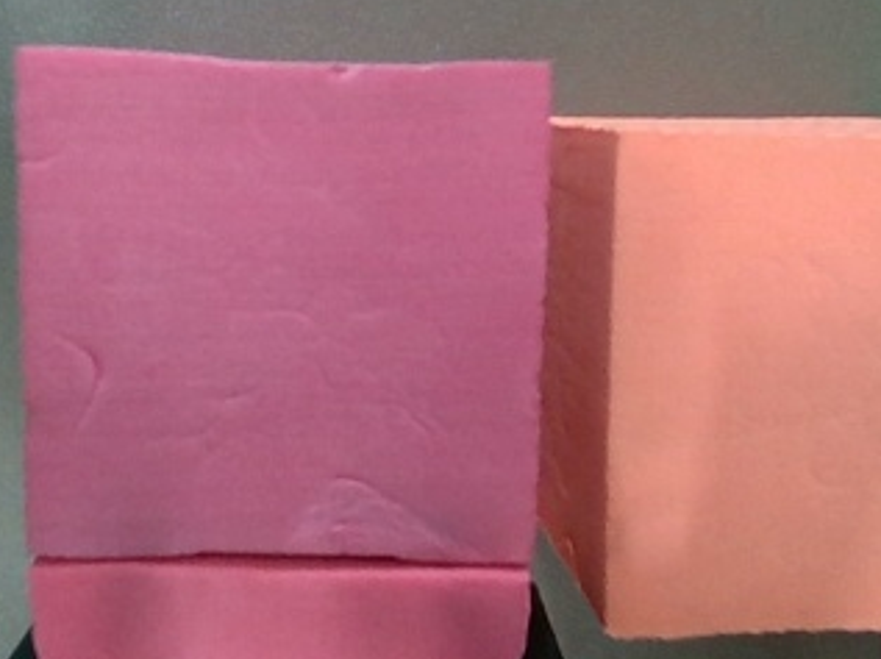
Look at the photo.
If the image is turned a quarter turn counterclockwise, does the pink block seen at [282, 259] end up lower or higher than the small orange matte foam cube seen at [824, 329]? lower
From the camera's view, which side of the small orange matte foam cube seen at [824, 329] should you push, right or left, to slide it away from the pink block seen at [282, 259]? left
